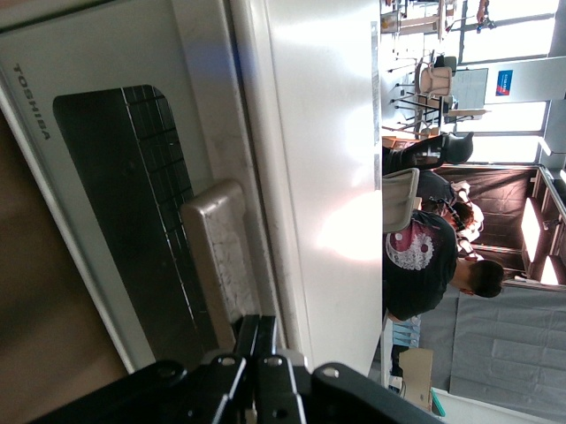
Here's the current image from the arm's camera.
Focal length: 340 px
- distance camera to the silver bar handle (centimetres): 13.4
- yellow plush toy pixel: not in this picture
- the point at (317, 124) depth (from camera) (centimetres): 17.4
